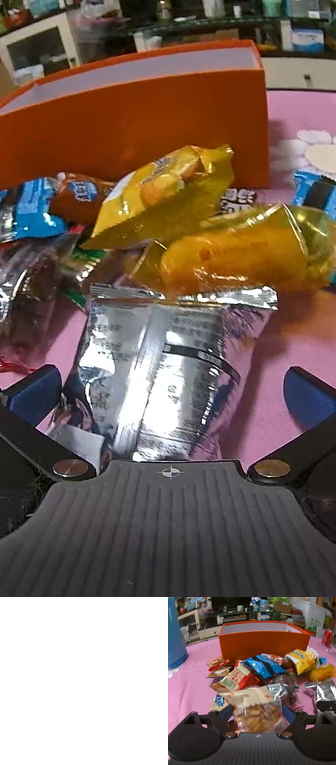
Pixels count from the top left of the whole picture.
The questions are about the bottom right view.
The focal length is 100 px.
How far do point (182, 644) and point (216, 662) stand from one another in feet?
0.784

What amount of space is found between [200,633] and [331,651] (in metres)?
1.686

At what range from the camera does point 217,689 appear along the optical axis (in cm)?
17.5

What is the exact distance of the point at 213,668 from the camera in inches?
8.73

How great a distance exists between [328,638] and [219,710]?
25.83 inches

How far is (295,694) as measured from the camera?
0.174 metres

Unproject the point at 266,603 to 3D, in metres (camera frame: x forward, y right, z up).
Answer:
(1.223, 0.217, 1.307)

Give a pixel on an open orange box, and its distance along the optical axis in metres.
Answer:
(263, 644), 0.253 metres

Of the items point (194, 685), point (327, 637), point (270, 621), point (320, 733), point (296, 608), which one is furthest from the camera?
point (296, 608)

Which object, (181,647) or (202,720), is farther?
(181,647)

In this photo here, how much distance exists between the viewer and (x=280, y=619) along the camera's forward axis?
4.540 feet

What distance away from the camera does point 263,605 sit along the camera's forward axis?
1225 mm

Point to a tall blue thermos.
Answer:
(168, 633)

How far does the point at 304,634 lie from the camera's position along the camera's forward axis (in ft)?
0.801

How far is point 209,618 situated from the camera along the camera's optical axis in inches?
50.93

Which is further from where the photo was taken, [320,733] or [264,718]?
[264,718]

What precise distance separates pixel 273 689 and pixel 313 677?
125 millimetres

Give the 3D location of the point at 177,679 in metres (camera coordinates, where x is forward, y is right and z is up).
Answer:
(0.257, -0.255, 0.007)

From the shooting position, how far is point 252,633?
0.225 metres

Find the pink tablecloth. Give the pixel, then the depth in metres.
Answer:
[185, 687], 0.231 metres
